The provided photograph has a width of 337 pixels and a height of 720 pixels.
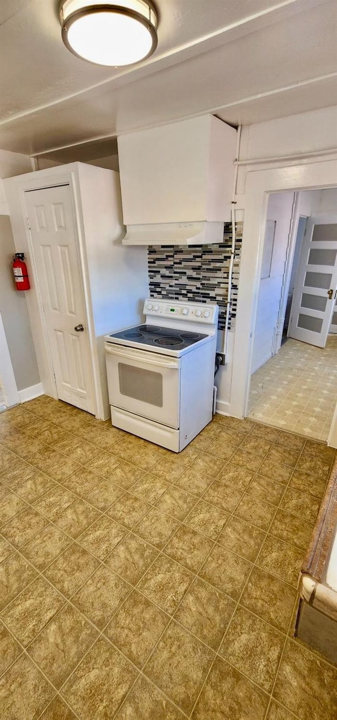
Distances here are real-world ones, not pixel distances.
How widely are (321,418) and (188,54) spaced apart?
2654 millimetres

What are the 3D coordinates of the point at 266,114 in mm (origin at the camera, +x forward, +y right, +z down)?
(1846, 592, -1484)

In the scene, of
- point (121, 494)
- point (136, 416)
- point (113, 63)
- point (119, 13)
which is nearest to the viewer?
point (119, 13)

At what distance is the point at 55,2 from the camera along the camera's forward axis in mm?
949

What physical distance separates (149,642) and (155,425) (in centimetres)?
127

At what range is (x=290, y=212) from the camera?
3.71 metres

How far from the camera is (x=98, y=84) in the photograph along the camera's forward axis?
144 centimetres

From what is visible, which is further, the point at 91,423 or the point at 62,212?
the point at 91,423

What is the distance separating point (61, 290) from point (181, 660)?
7.87 feet

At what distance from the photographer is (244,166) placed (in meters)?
2.13

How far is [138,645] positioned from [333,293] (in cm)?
432

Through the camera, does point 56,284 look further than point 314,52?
Yes

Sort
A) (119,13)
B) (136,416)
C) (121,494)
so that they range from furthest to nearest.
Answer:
(136,416), (121,494), (119,13)

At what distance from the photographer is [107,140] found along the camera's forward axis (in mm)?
2295

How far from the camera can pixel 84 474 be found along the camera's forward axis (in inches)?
83.0

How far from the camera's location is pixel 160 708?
1.04 metres

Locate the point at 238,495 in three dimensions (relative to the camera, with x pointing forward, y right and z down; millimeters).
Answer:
(1921, 438, 851)

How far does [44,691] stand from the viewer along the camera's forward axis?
108cm

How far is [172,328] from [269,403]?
123 centimetres

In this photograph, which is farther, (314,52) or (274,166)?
(274,166)

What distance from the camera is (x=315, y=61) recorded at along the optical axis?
4.22ft

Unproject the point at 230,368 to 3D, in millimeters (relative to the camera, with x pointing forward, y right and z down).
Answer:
(2643, 534, 75)

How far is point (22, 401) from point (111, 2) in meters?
2.89
